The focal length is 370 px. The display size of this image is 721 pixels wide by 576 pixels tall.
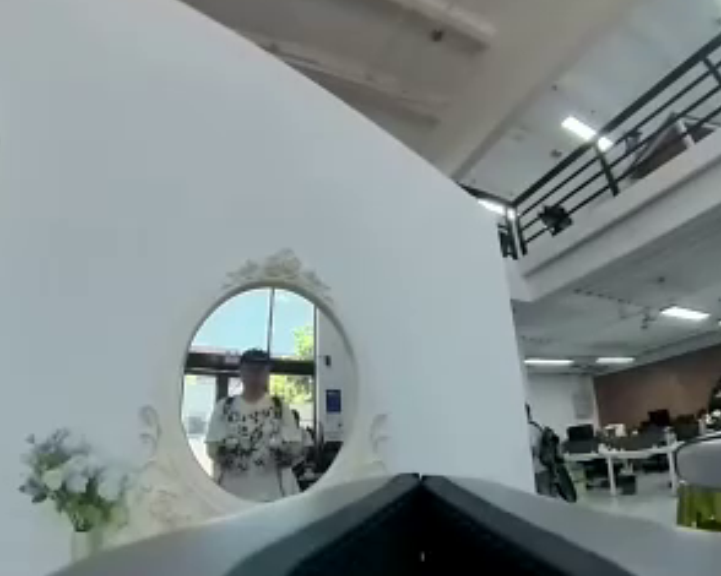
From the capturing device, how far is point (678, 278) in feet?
10.124

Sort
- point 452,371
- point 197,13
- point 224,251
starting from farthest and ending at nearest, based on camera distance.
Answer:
point 197,13
point 452,371
point 224,251

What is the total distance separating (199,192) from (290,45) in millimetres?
4276

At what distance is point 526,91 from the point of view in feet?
12.079

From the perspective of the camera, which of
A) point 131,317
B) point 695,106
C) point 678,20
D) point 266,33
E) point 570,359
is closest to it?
point 131,317

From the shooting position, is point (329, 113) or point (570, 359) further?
point (570, 359)

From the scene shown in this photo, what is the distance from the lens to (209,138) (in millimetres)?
1117

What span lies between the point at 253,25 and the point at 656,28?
4620 mm

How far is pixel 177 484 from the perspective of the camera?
2.485 ft

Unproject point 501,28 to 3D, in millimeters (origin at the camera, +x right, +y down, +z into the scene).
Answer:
(1646, -3283, 3875)

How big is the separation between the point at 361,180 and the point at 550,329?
3.959m

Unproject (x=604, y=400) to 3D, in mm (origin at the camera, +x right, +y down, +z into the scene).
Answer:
(3960, 1870, 5113)

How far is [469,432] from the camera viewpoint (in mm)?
1073

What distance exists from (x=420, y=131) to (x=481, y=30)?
173.7 cm

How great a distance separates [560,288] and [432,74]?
334.2cm

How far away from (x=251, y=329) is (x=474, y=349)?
2.354ft

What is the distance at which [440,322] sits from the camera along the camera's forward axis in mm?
1185

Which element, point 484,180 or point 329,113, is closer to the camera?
point 329,113

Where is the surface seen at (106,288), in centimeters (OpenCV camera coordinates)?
(-63.4, -0.3, 86.0)

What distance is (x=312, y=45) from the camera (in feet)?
14.014

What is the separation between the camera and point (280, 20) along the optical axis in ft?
13.039

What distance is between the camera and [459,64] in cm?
432.6

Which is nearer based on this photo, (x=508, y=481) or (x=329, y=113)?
(x=508, y=481)
